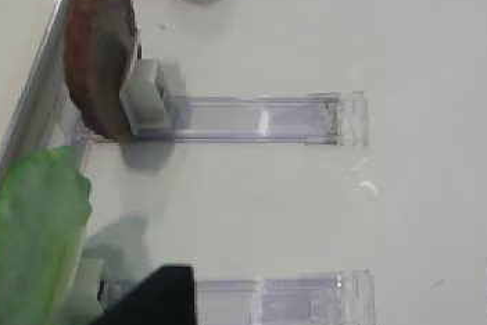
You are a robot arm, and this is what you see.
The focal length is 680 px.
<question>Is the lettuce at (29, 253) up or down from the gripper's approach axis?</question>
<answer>Down</answer>
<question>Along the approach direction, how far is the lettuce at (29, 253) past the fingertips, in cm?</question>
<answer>13.5 centimeters</answer>
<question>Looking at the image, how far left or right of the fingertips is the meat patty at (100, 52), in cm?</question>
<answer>12.2 centimeters left</answer>
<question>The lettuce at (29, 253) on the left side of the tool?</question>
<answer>Yes</answer>
